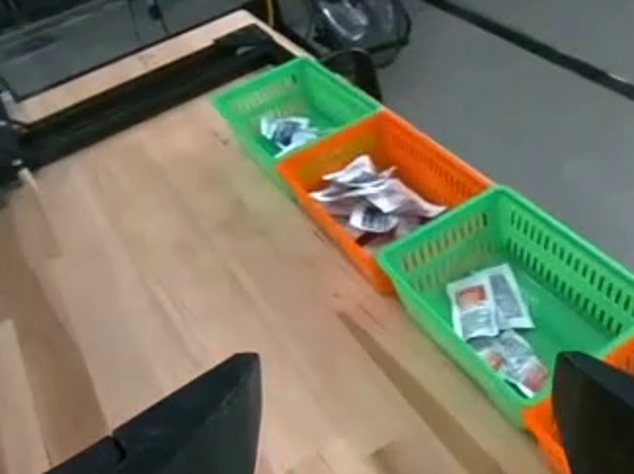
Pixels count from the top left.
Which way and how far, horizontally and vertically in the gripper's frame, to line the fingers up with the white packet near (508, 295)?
Right 10 cm, then down 12 cm

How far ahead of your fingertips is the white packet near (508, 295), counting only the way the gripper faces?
32 cm

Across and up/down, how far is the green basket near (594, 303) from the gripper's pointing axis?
Right 14 cm, then down 11 cm

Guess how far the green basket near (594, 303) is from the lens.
41 cm

